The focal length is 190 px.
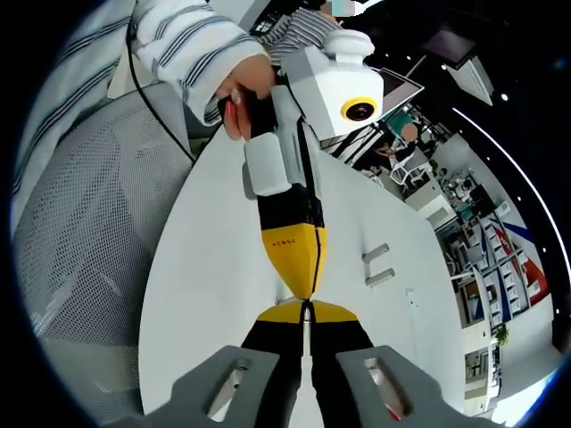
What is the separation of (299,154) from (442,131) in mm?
6602

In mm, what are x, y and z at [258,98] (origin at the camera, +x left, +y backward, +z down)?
(26, -106, -80)

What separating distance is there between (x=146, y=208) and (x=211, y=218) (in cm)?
10.5

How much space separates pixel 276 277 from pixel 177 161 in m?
0.252

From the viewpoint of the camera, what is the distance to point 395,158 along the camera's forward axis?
2145 mm

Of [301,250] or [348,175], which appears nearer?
[301,250]

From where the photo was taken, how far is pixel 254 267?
26.7cm

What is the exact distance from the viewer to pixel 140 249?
7.62 inches

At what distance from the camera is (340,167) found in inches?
24.19

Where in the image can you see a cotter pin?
(306, 313)

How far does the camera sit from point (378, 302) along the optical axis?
360 millimetres

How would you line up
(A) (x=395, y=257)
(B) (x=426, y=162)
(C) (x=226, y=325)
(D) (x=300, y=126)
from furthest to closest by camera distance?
(B) (x=426, y=162) → (A) (x=395, y=257) → (C) (x=226, y=325) → (D) (x=300, y=126)

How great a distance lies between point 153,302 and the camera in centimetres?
16.1

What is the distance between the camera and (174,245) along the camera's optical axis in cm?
21.6

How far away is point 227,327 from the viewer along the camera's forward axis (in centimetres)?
19.7

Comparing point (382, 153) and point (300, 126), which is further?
point (382, 153)

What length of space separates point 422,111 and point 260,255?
6.727 ft

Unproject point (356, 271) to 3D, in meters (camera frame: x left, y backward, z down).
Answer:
(-0.125, -0.378, 0.112)
